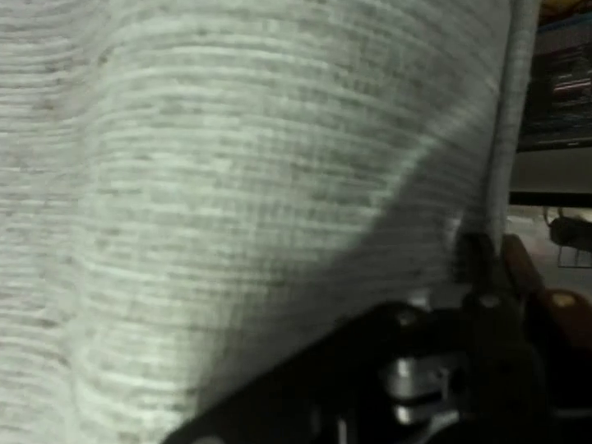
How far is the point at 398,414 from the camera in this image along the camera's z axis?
12.3cm

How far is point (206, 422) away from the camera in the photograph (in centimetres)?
9.6

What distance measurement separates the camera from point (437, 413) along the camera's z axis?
0.403ft

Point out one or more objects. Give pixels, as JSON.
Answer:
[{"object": "curtain", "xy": [242, 113]}]

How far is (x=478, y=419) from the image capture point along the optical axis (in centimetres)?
8.4

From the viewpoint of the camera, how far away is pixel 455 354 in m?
0.119

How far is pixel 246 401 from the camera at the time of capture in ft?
0.326

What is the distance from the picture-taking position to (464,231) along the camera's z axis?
153 millimetres

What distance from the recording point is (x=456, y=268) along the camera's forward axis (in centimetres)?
15.5
